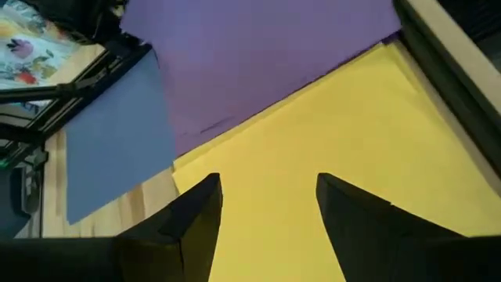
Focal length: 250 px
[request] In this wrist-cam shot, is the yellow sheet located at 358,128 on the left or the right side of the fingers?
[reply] Right.
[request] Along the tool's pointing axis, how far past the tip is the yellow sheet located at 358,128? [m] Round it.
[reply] 0.15m.
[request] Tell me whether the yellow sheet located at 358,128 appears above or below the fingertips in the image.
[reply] Above.
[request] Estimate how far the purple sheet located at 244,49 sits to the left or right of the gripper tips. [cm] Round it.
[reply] Left by 2cm.
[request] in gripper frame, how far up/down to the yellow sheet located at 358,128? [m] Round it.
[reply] Down by 0.02m.
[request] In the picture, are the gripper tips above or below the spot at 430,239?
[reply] Above.
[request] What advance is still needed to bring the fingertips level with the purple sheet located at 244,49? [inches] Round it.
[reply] 11in.
